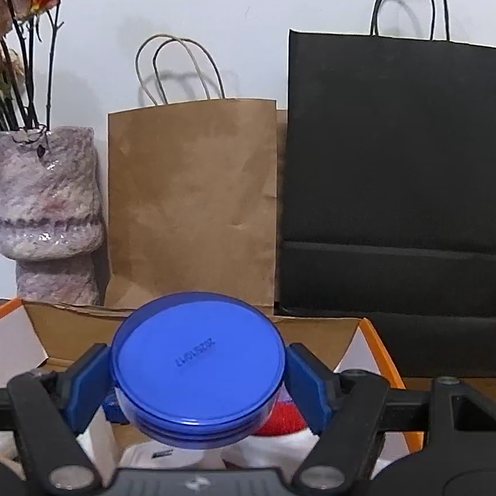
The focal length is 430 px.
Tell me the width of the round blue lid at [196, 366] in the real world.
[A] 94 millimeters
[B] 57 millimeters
B
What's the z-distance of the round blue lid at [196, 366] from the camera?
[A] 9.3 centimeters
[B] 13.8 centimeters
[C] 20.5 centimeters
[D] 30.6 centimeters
B
